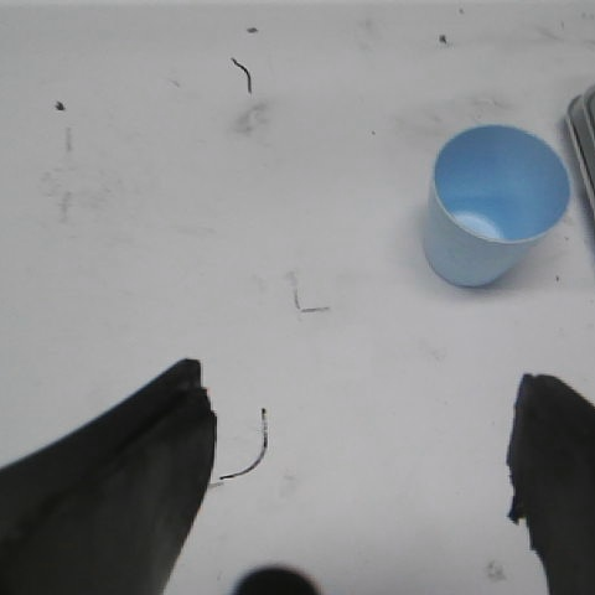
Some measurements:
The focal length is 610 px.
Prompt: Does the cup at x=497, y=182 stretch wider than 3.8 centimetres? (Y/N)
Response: Y.

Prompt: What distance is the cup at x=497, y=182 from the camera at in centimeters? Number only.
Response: 37.2

